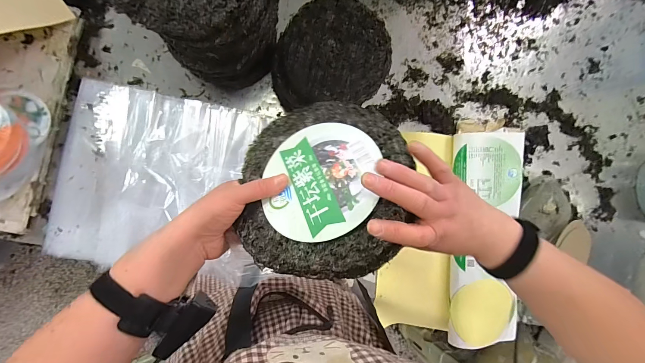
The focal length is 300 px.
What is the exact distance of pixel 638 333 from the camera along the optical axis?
0.280 m

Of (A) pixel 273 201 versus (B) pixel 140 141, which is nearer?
(A) pixel 273 201

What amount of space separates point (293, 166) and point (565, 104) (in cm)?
79.5

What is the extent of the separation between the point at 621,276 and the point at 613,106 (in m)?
0.452

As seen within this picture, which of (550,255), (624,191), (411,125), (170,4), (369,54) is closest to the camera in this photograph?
(550,255)

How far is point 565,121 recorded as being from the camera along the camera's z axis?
2.471 feet

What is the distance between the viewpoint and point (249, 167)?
1.188 feet

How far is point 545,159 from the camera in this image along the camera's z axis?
750mm

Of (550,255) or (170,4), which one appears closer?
(550,255)

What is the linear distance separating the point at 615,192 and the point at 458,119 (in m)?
0.480

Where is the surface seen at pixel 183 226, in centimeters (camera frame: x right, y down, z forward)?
(-14.2, 4.6, 30.4)

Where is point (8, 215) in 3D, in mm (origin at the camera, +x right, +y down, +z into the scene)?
(-606, 66, 574)

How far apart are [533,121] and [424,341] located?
943 mm

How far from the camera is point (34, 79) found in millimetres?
572

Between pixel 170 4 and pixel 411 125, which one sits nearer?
pixel 170 4

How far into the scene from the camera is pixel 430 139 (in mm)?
704

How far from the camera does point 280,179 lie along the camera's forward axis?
1.083 feet

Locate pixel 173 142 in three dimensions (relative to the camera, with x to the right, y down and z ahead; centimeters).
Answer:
(-30.4, -7.9, 60.6)

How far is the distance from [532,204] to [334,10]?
2.012 ft

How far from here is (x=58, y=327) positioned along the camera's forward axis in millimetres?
257

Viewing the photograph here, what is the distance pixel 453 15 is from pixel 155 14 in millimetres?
651

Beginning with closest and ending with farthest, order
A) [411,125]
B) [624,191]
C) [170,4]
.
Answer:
[170,4] → [411,125] → [624,191]

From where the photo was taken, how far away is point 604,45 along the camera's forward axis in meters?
0.771
